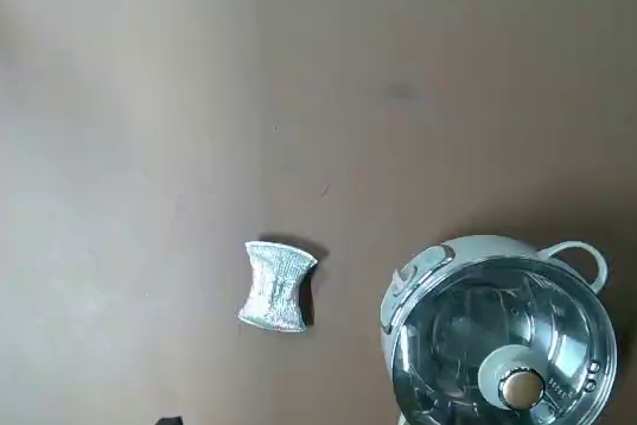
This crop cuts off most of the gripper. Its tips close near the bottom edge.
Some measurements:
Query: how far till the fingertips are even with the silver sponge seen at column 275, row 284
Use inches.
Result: 17.2 in along the approach axis.
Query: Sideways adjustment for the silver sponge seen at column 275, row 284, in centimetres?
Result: 8.9 cm left or so.
